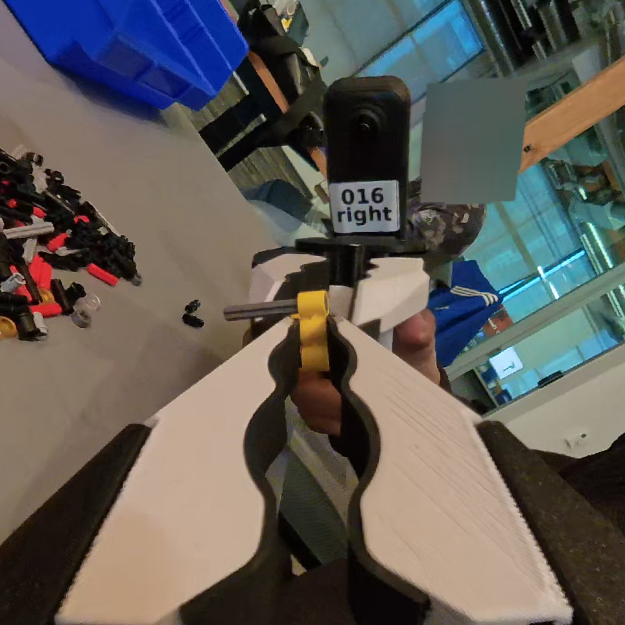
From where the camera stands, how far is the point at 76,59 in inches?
14.90

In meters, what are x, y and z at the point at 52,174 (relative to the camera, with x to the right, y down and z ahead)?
(-0.130, -0.065, 0.274)

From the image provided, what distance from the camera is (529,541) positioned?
0.07 m

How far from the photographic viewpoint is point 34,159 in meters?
0.27

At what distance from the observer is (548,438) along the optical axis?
2.90 m

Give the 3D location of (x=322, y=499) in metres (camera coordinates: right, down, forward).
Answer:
(0.011, 0.187, 0.487)

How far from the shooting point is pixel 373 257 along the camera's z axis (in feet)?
0.88

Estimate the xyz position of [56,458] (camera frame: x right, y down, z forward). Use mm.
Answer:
(-87, 52, 173)

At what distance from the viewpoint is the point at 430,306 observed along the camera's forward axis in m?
2.19

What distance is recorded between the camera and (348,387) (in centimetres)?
10.4

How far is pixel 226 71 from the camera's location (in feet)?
1.74

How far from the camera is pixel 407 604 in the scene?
2.49 inches
